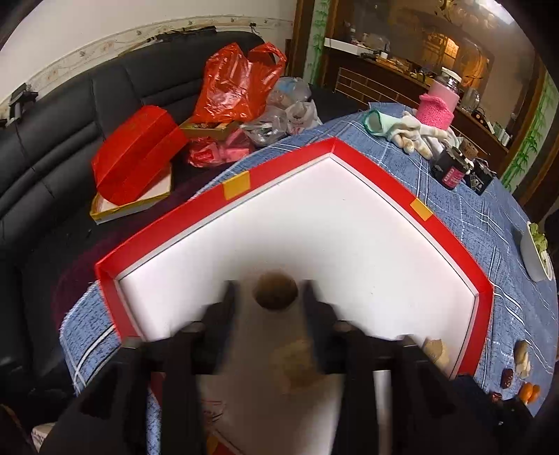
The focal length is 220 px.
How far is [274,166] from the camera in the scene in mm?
186

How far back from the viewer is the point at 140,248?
132mm

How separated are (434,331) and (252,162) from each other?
0.24 m

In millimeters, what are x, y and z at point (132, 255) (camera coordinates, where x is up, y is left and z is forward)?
(-18, 96, 128)

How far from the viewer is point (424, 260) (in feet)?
0.56

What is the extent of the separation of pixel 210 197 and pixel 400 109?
616mm

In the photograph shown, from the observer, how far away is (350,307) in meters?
0.14

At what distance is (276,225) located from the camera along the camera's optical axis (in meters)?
0.17

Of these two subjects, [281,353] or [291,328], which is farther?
[291,328]

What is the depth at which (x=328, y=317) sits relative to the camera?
85mm

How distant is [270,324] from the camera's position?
128 mm

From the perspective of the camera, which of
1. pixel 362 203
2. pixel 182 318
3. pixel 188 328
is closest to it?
pixel 188 328

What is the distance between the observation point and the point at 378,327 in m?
0.13

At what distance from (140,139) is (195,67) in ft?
1.88

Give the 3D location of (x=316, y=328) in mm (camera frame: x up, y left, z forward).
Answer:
(-40, -19, 79)

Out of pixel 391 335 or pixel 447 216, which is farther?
pixel 447 216

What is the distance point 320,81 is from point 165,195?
1.21 meters
